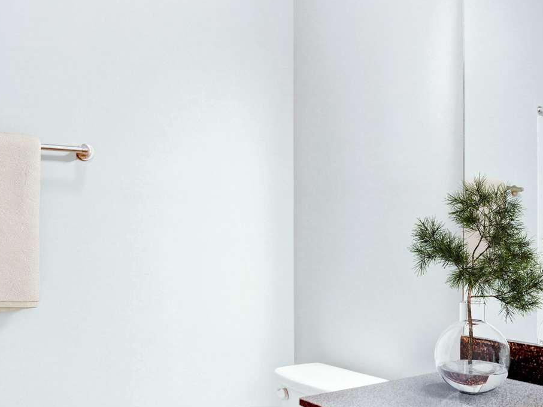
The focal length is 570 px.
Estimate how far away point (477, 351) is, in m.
1.360
